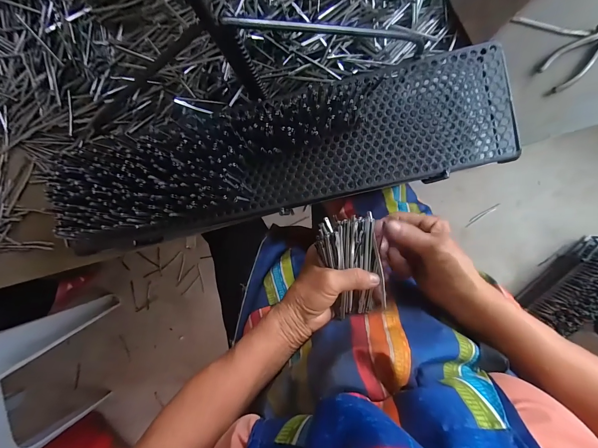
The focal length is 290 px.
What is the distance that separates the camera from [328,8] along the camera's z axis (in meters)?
0.388

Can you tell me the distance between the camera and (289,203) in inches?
15.08

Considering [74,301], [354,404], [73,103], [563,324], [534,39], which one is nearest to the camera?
[354,404]

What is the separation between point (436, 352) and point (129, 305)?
3.569 feet

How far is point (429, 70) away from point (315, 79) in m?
0.152

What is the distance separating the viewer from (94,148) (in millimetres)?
360

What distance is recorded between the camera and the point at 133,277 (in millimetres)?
1027

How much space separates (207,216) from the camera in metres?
0.390

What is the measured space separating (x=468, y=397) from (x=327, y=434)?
0.106 meters

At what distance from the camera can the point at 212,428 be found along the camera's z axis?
0.936 ft

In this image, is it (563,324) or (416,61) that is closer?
(416,61)

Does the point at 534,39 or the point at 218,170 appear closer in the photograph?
the point at 218,170

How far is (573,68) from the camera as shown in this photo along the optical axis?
0.411 meters

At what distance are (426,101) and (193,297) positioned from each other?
94.6 cm

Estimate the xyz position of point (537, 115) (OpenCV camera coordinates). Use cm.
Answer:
(34.6, -15.8, 41.8)

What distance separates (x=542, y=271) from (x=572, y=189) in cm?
26.9

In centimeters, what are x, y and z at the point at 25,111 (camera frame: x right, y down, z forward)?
(-46.0, -18.9, 48.6)

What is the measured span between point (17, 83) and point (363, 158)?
22.87 inches

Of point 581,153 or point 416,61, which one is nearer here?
point 416,61

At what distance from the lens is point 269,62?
42.4 centimetres

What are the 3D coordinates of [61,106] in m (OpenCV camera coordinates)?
(-0.392, -0.194, 0.477)

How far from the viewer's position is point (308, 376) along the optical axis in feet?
0.905

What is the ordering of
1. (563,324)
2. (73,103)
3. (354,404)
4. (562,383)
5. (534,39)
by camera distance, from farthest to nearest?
(563,324) > (73,103) > (534,39) > (562,383) > (354,404)
